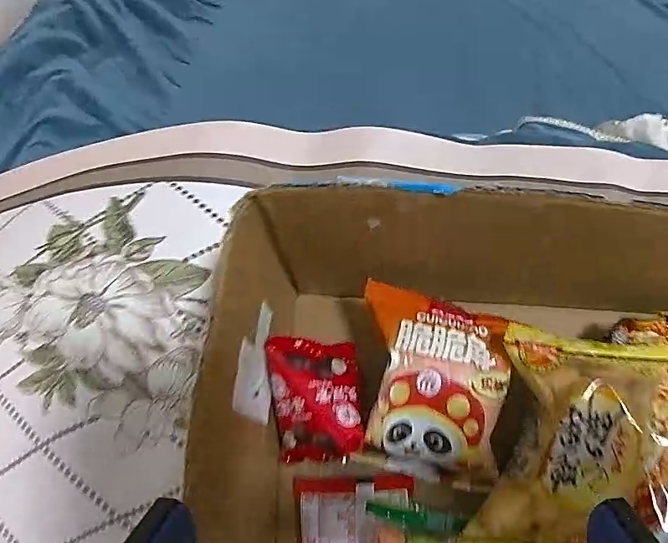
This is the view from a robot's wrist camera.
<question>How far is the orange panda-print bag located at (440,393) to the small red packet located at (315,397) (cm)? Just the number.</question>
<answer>6.1</answer>
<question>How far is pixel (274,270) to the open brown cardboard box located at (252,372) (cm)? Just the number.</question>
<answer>5.4</answer>
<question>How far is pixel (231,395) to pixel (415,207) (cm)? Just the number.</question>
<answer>11.1</answer>
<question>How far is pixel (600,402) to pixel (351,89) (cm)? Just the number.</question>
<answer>55.0</answer>
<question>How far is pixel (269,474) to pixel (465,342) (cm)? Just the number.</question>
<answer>12.1</answer>
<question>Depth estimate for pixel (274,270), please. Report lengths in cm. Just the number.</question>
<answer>25.7</answer>
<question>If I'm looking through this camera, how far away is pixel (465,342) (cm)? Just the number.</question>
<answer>24.2</answer>
